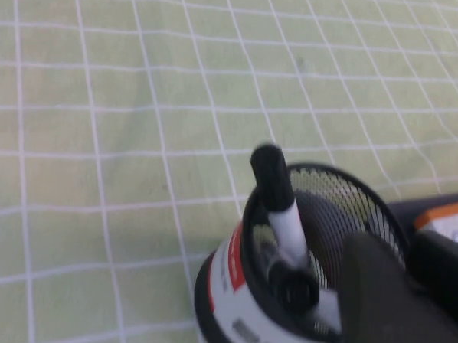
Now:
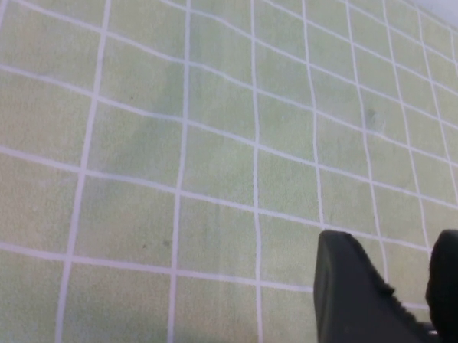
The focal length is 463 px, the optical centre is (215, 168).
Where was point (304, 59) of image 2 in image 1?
[237, 38]
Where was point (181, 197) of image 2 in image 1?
[167, 156]
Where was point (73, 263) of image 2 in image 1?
[107, 211]
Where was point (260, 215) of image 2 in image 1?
[227, 154]
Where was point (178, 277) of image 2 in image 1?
[177, 205]
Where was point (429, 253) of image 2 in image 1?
[373, 149]
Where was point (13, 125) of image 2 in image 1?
[46, 141]
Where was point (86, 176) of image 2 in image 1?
[101, 158]
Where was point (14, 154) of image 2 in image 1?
[52, 157]
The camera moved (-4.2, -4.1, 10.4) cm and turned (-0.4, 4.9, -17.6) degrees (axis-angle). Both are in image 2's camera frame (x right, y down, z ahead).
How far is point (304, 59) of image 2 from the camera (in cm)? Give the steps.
In image 1: (237, 38)
Lens distortion: small
Without the rotation = (237, 38) rotated by (0.4, -4.9, 17.6) degrees = (237, 42)
Disparity in x = 237 - 304 = -67 px
Pixels from centre = 237 - 215 = 22 px
Depth = (focal length · move right - pixels from centre · move ahead) / disparity = (463 · (-4.2) - 22 · 10.4) / (-67) = (-1944.6 - 228.8) / (-67) = -2173.4 / (-67) = 32.4 cm
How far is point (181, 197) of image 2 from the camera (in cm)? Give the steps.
In image 1: (167, 156)
Lens distortion: small
Without the rotation = (167, 156) rotated by (0.4, -4.9, 17.6) degrees = (134, 132)
Disparity in y = 132 - 197 = -65 px
Pixels from centre = 132 - 168 = -36 px
Depth = (focal length · move down - pixels from centre · move ahead) / disparity = (463 · (-4.1) - (-36) · 10.4) / (-65) = (-1898.3 - (-374.4)) / (-65) = -1523.9 / (-65) = 23.4 cm
